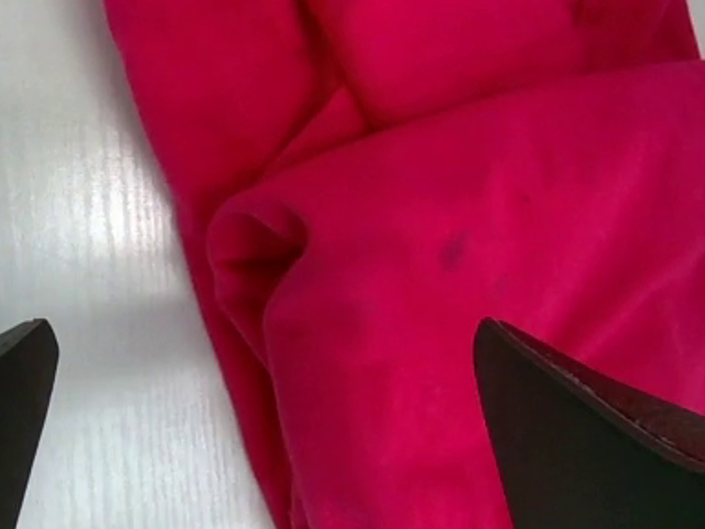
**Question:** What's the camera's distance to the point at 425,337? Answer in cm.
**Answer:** 19.2 cm.

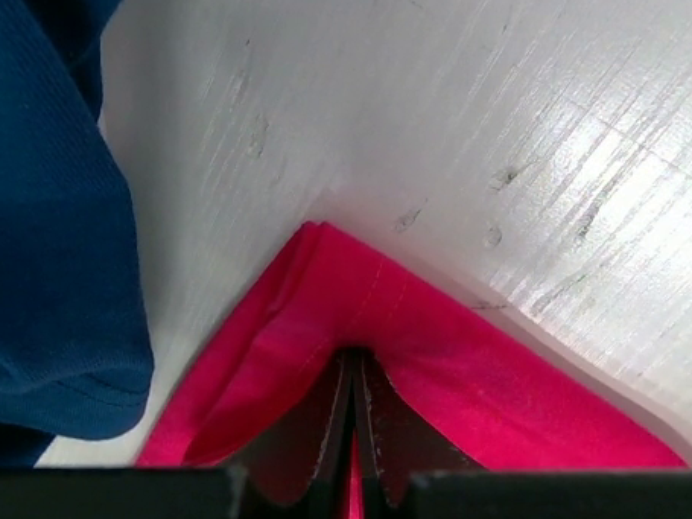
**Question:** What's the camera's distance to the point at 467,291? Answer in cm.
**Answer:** 13.6 cm.

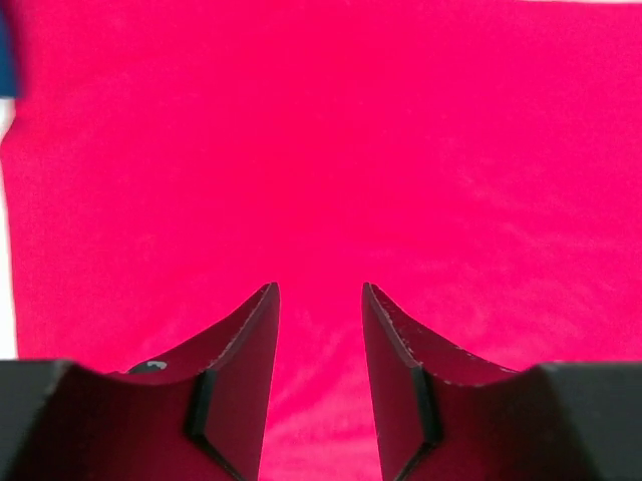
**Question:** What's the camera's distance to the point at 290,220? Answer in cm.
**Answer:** 23.4 cm.

